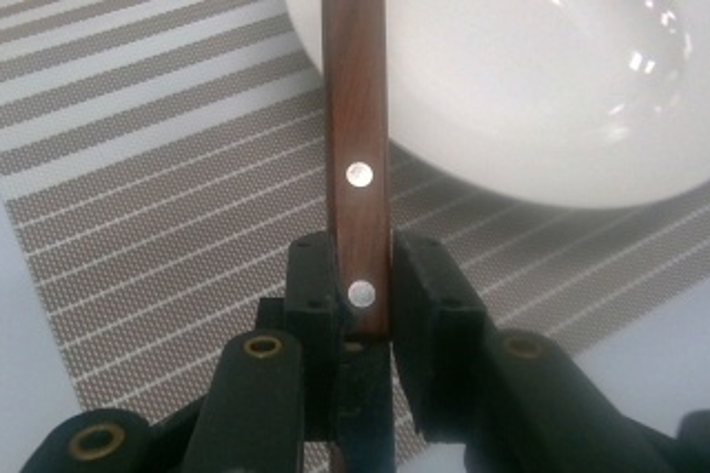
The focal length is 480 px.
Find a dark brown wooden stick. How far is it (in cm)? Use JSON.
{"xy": [349, 220], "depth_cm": 10.1}
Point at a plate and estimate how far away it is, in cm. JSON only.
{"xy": [577, 103], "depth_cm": 21.6}
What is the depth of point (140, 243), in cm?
18.3
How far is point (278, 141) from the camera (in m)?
0.20
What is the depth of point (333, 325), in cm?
8.0
